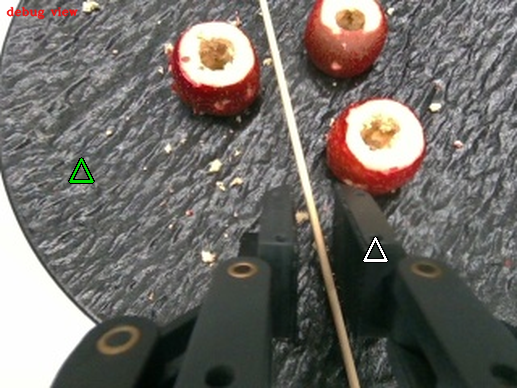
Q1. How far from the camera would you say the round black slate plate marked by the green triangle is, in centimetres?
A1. 11.9

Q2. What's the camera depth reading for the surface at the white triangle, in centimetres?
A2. 6.8

